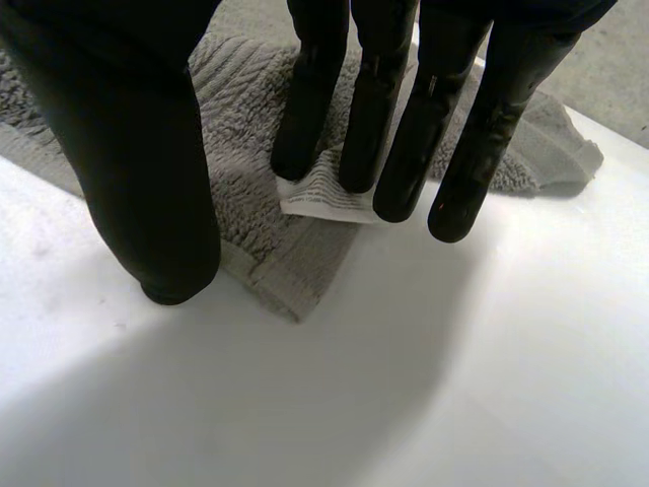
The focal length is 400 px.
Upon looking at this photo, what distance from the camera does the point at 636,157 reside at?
44.1 centimetres

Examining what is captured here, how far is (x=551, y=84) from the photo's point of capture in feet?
1.717

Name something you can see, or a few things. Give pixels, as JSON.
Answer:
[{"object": "towel", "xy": [243, 112]}, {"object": "white label", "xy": [327, 201]}]

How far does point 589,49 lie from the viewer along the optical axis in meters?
0.487

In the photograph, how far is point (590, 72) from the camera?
0.494 metres

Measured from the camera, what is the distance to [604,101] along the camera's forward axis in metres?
0.496

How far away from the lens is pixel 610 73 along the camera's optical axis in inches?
19.03

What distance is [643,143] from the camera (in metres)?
0.487

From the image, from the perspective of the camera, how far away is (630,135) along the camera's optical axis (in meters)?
0.492

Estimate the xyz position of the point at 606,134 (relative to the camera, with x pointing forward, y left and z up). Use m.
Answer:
(0.481, -0.348, 0.129)
